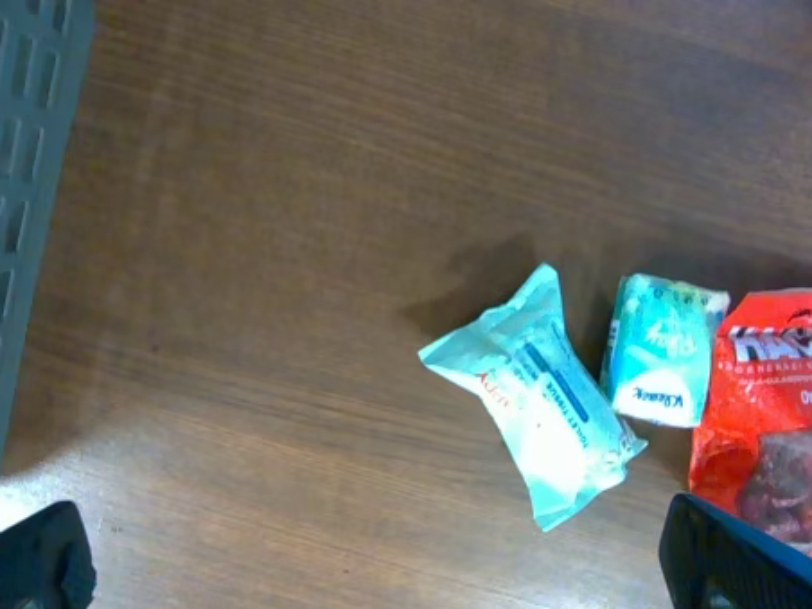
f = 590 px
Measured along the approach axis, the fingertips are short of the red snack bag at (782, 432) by 178 mm.
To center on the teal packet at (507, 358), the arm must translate right.
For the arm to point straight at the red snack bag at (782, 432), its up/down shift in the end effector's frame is 112 mm down.
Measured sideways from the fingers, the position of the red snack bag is 212 mm right.
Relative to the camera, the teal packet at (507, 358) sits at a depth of 301 mm.
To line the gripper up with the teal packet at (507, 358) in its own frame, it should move 66 mm right and 76 mm down.
